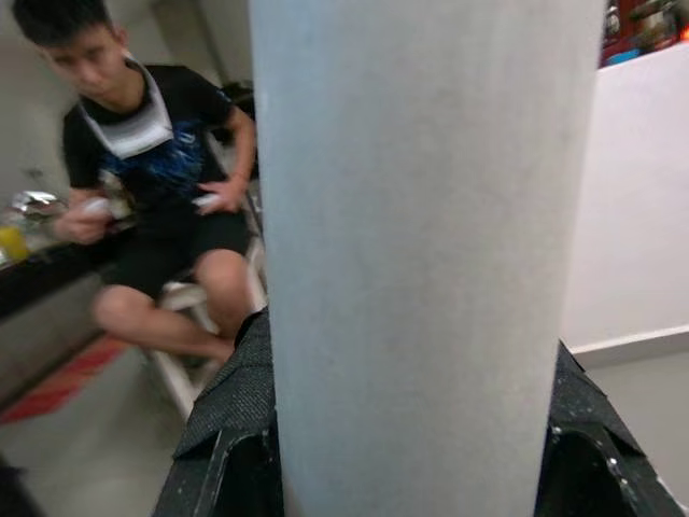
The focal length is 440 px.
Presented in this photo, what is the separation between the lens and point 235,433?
0.060 metres

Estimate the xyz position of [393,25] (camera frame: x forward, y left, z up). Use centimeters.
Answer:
(4.8, -0.5, 2.5)

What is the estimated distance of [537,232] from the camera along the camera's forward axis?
5.6cm

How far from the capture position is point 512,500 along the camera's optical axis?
0.207 feet

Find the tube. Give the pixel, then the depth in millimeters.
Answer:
(419, 214), 53 millimeters

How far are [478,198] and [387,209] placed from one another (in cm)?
1.1

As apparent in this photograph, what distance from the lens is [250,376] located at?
2.69 inches

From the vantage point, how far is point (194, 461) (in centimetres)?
5.9

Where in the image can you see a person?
[151, 162]

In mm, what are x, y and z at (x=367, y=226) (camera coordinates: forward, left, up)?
(55, -3, 4)

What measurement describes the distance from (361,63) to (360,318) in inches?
1.23

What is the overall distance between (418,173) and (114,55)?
1131mm

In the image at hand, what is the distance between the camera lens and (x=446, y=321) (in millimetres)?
57

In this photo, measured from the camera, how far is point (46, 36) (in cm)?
88.4

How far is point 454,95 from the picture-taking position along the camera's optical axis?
0.050 metres

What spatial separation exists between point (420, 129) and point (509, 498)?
53mm
